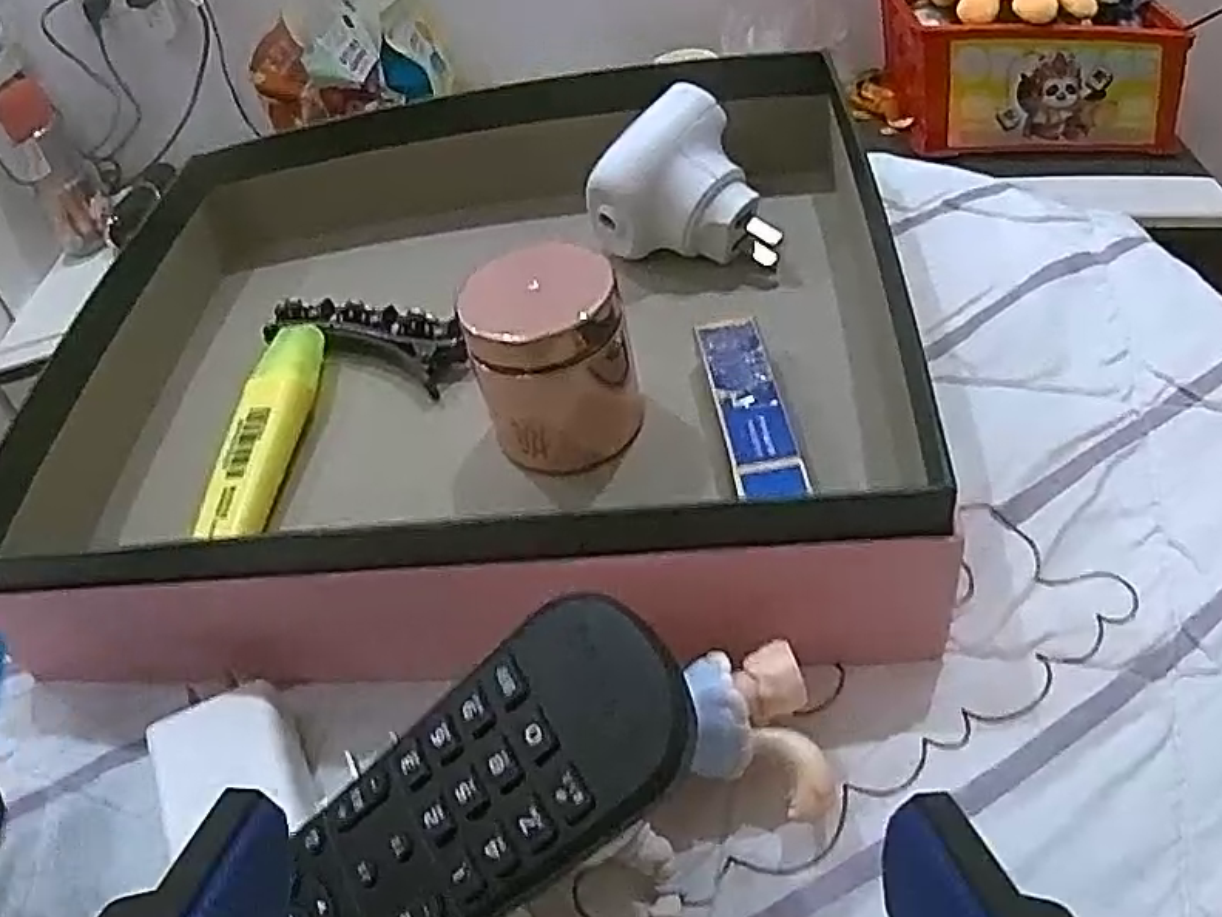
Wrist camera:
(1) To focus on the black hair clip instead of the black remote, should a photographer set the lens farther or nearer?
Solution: farther
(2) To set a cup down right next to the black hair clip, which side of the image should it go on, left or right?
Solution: left
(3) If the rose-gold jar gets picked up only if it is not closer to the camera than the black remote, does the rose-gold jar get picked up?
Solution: yes
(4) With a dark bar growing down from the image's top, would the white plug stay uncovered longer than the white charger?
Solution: no
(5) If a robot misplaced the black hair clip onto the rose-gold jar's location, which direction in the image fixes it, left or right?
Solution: left
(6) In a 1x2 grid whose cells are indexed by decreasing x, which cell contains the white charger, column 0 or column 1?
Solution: column 1
